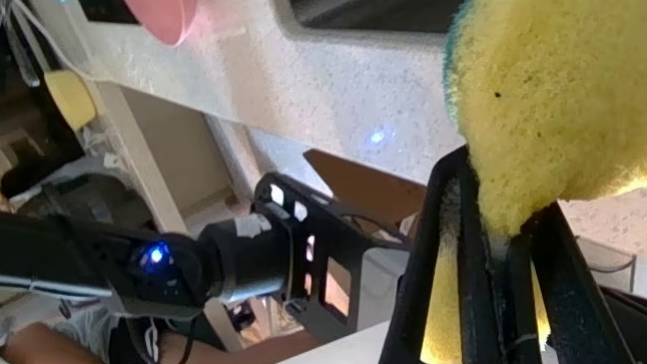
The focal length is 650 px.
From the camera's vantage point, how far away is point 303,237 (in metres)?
0.699

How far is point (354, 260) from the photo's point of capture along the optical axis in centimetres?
63.5

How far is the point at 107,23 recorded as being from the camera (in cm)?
95.8

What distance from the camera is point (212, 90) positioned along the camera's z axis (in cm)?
72.3

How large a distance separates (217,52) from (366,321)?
0.300 meters

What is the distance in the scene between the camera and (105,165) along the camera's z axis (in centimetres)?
146.5

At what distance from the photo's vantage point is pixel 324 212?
680mm

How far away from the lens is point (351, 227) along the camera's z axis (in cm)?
64.2

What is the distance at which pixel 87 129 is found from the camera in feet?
4.790

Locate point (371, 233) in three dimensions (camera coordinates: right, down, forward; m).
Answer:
(0.049, 0.050, 0.637)

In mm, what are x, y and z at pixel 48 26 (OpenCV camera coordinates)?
(-513, -294, 1316)

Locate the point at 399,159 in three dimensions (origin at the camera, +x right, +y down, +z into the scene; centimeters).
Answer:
(5.4, -1.6, 45.2)

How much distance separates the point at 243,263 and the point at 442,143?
0.337 m

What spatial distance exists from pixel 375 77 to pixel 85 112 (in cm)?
110.4

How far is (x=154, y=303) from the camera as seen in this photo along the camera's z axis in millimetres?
612
